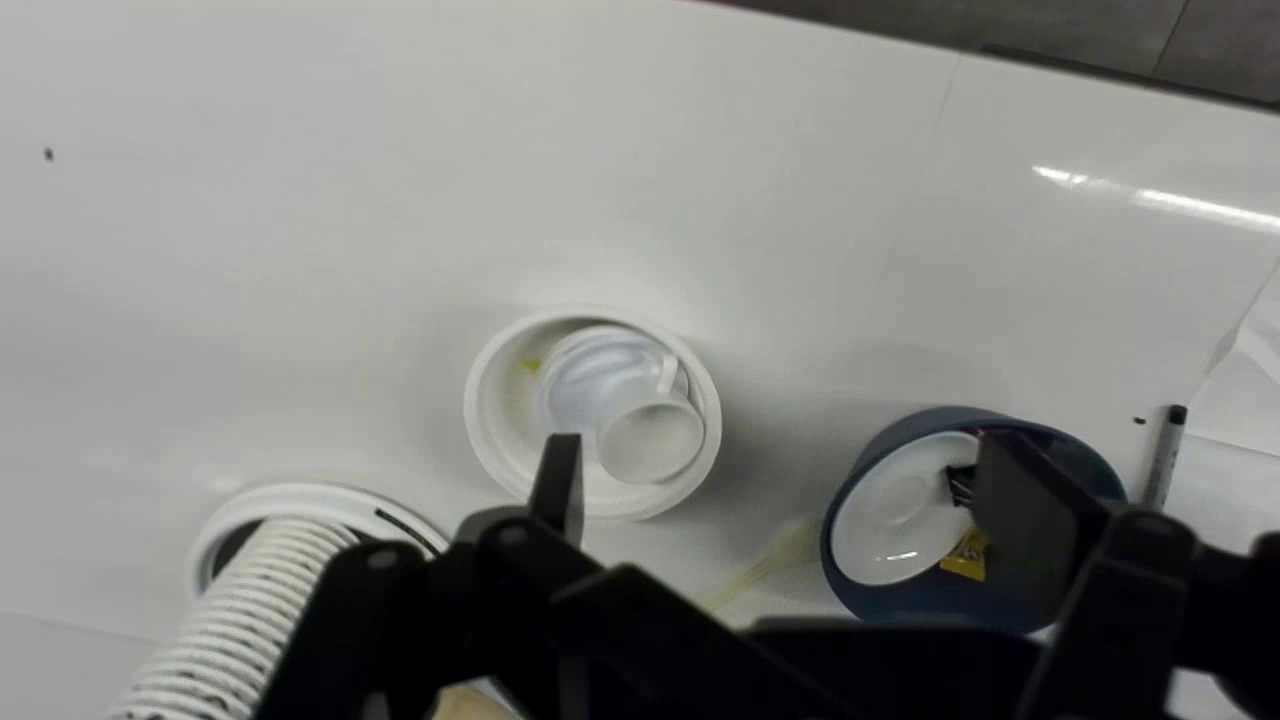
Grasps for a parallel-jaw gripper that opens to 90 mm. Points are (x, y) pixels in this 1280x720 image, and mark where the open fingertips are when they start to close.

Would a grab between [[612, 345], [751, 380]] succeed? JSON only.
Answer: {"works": false, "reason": "slips"}

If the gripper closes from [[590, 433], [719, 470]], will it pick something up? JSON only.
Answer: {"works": true}

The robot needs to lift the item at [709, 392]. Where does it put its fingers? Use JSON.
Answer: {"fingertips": [[580, 419], [721, 460]]}

